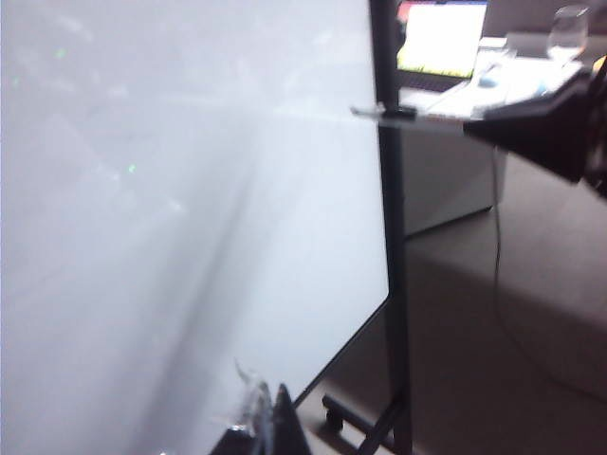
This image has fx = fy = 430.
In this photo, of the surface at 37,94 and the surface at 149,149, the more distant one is the surface at 149,149.
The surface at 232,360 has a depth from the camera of 0.48 m.
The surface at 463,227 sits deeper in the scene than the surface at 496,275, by 0.27 m.
